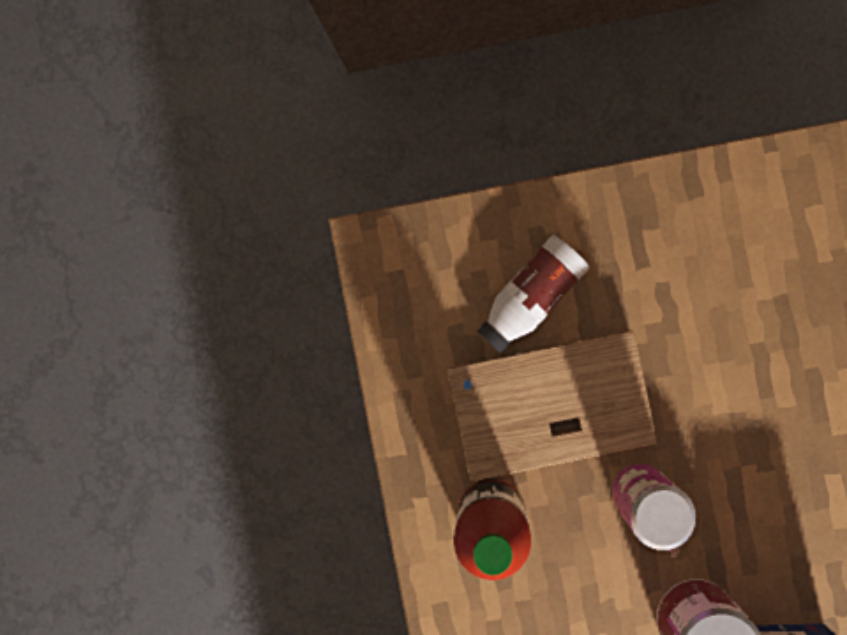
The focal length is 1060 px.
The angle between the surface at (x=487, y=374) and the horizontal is 0°.
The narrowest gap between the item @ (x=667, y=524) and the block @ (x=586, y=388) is 1.8 cm.
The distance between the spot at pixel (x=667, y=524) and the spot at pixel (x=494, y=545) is 14.8 cm.
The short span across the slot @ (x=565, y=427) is 1.3 cm.
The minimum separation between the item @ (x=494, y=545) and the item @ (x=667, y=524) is 8.2 cm.
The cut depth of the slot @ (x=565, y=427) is 2.4 cm.
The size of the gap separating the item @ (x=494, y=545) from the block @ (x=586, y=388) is 0.5 cm.
